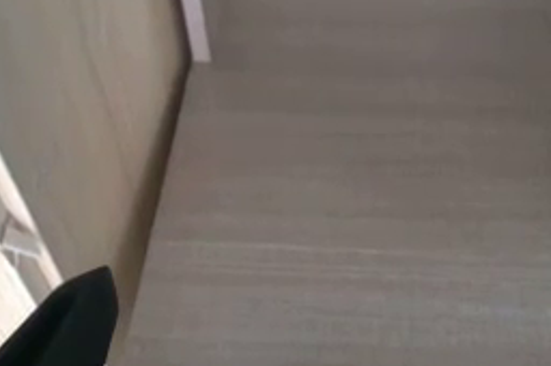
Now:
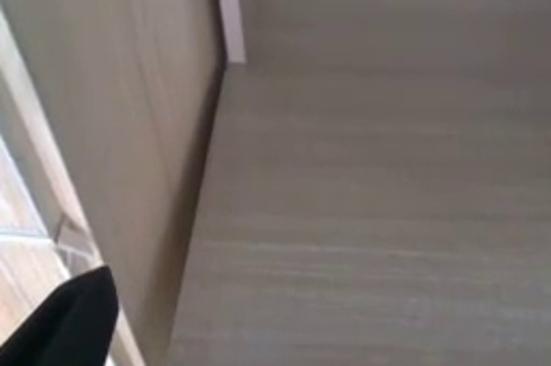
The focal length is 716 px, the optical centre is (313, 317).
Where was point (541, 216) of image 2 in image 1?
[502, 213]
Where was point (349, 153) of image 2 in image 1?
[311, 152]
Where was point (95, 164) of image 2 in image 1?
[42, 164]
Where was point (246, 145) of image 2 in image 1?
[208, 144]
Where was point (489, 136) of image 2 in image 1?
[452, 134]
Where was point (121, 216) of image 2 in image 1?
[74, 216]
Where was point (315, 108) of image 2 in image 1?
[278, 107]
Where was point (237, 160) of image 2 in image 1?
[199, 159]
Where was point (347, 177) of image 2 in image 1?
[309, 176]
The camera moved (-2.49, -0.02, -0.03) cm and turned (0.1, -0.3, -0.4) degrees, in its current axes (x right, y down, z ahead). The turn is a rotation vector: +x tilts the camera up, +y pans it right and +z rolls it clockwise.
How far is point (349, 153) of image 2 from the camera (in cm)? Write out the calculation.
In image 1: (311, 152)
Lens distortion: small
Without the rotation = (311, 152) rotated by (-0.1, 0.3, 0.4) degrees = (316, 153)
Disparity in x = 316 - 349 = -33 px
Pixels from centre = 316 - 313 = 3 px
Depth = (focal length * move right - pixels from centre * move ahead) / disparity = (716 * (-2.49) - 3 * (-0.03)) / (-33) = (-1782.84 - (-0.09)) / (-33) = -1782.75 / (-33) = 54.0 cm
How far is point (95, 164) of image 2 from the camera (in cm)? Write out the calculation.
In image 1: (42, 164)
Lens distortion: small
Without the rotation = (42, 164) rotated by (-0.1, 0.3, 0.4) degrees = (47, 164)
Disparity in x = 47 - 95 = -48 px
Pixels from centre = 47 - 313 = -266 px
Depth = (focal length * move right - pixels from centre * move ahead) / disparity = (716 * (-2.49) - (-266) * (-0.03)) / (-48) = (-1782.84 - 7.98) / (-48) = -1790.82 / (-48) = 37.3 cm
